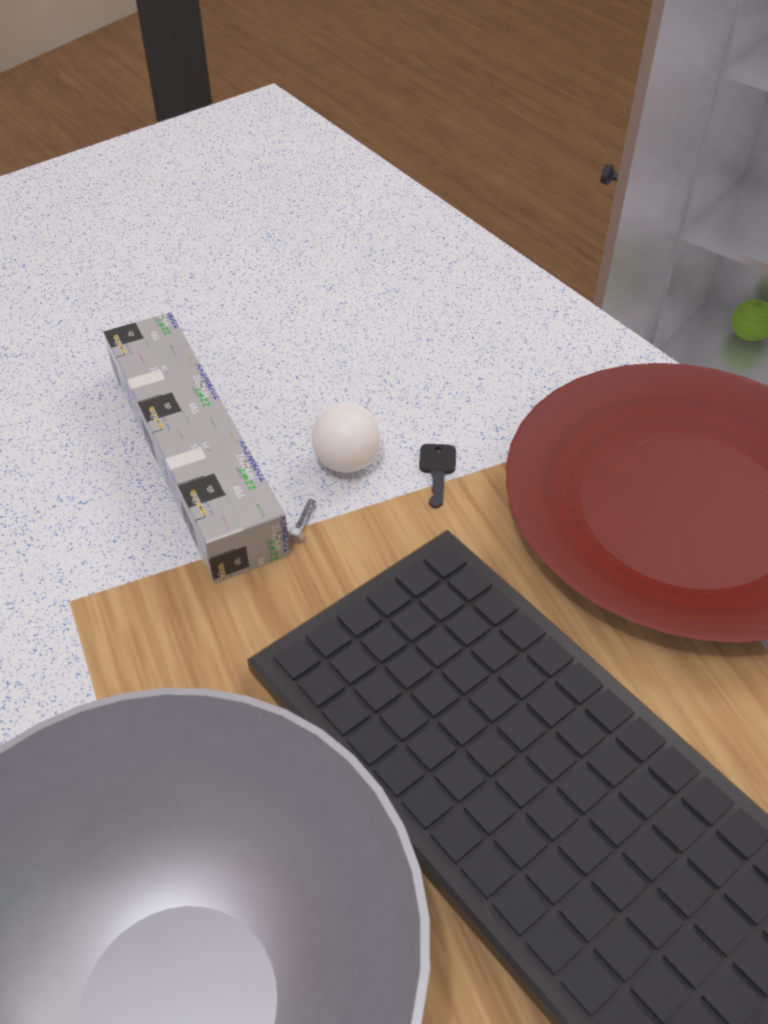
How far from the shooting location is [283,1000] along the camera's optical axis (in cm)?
39.4

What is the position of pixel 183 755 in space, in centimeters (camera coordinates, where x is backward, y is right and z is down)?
(-41.6, -8.3, 10.0)

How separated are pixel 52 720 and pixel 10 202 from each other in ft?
1.715

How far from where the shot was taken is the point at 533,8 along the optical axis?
3.048 meters

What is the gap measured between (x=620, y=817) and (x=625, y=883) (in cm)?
2.8

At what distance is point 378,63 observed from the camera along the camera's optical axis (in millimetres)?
2808

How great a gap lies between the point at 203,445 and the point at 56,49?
9.055ft

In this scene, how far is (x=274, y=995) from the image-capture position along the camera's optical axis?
396 mm

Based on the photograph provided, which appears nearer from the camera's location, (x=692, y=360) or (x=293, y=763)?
(x=293, y=763)

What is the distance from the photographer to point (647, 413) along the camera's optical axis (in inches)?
23.93

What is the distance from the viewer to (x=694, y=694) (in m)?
0.490

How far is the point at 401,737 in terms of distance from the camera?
1.495ft

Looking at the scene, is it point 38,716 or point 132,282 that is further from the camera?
point 132,282

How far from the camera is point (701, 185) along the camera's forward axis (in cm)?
170.7

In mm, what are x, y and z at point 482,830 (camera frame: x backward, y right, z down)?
(-430, 42, 136)

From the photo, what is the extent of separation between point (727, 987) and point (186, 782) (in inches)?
8.95

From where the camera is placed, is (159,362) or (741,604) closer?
(741,604)
